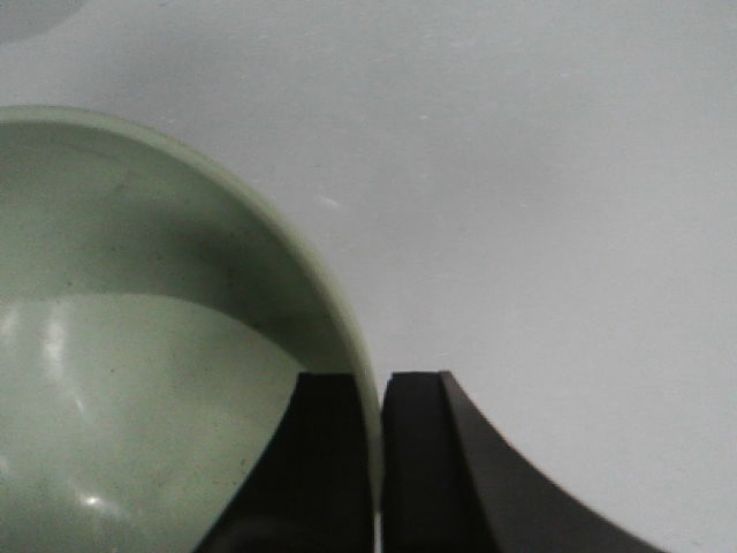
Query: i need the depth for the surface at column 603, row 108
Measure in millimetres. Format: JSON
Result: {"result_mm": 221}
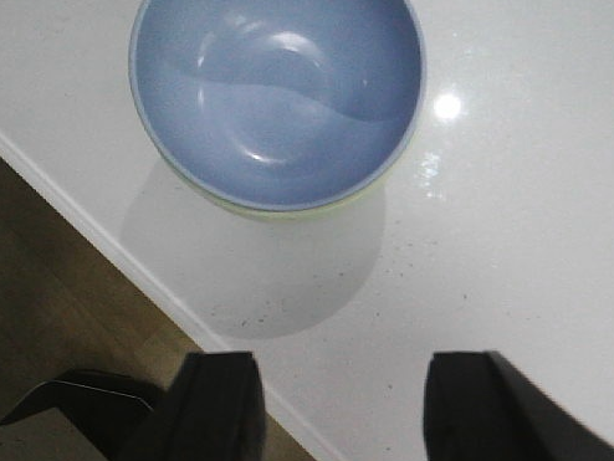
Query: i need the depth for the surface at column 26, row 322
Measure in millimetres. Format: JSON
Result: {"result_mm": 1027}
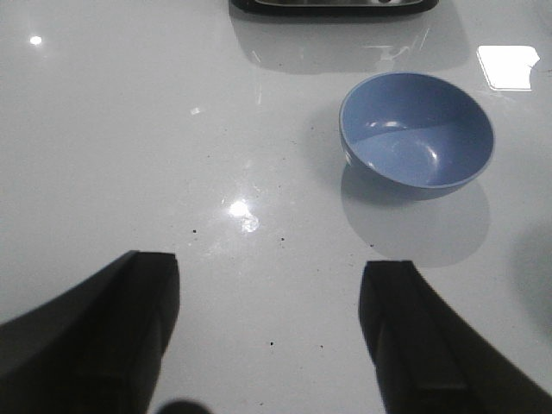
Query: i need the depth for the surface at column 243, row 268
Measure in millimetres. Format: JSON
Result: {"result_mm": 352}
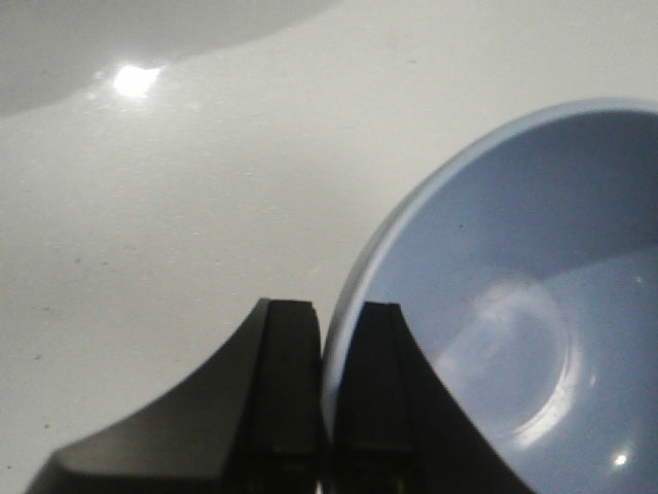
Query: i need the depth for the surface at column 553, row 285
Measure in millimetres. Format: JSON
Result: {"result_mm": 160}
